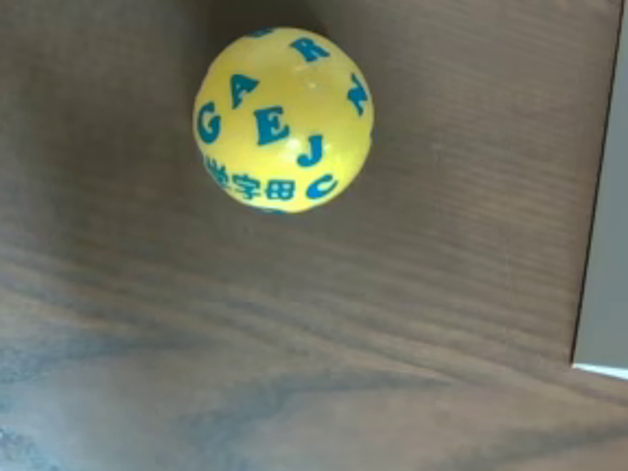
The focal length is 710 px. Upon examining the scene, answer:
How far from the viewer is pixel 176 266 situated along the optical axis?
10.94 inches

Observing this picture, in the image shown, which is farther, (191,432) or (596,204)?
(596,204)

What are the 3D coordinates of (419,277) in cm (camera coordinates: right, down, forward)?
(4.5, 1.7, 30.6)

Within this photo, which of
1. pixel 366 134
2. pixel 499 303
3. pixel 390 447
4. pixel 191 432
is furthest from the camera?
pixel 499 303

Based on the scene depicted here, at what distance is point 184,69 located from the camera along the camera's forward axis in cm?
28.6

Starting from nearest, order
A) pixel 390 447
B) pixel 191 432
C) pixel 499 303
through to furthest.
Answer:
pixel 191 432 → pixel 390 447 → pixel 499 303

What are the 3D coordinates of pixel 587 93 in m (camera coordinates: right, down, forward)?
(0.131, -0.068, 0.340)

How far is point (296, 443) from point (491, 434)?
0.283 ft

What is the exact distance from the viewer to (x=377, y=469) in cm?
29.3

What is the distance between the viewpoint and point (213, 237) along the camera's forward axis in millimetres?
283

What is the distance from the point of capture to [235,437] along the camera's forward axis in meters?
0.278

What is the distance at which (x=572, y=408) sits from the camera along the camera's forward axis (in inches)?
12.62

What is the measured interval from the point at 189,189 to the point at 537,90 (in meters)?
0.169

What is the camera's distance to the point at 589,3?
0.344m

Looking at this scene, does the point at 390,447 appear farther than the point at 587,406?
No

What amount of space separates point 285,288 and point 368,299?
0.036 m

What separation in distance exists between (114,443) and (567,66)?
0.856ft

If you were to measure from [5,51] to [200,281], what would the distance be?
0.380 ft

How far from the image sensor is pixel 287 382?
286 mm

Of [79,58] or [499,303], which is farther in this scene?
[499,303]

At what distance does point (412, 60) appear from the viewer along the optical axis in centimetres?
31.5

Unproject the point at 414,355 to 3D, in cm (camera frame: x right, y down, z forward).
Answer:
(4.2, 5.0, 30.2)

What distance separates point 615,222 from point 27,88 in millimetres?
255
